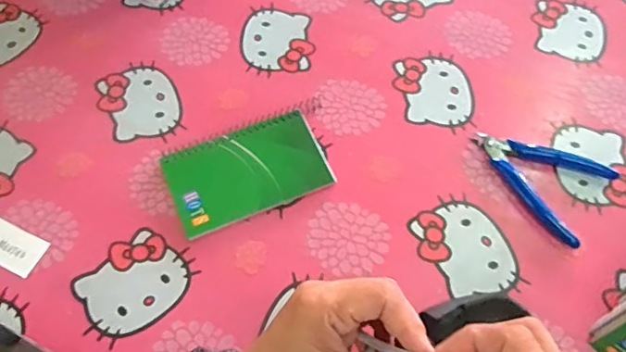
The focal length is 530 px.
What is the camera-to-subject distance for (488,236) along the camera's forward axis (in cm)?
43.5

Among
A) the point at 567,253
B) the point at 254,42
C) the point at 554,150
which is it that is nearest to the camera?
the point at 567,253

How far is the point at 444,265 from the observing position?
0.424 metres

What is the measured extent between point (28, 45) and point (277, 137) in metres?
0.276

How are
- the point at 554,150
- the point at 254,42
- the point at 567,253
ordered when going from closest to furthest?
the point at 567,253 → the point at 554,150 → the point at 254,42

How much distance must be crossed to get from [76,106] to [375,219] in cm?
29.6

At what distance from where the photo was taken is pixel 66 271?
1.370 ft

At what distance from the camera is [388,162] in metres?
0.469

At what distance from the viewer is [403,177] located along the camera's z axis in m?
0.461

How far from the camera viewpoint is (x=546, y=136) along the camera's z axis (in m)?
0.482

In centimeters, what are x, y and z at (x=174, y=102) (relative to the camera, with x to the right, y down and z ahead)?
(-13.0, -6.9, 49.6)

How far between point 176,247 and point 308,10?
11.11 inches

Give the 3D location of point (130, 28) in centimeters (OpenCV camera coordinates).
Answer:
(-18.6, -15.0, 53.8)

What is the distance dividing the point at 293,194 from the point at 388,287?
189 mm

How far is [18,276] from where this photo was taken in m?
0.414

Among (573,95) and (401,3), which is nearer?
(573,95)

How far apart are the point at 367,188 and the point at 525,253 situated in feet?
0.454

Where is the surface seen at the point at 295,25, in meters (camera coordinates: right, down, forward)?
(-0.017, -0.153, 0.539)

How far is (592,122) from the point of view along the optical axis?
0.488m

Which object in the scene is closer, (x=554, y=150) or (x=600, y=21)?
(x=554, y=150)

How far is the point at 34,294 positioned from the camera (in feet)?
1.341

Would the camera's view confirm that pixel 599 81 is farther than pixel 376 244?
Yes

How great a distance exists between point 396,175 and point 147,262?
0.722 ft
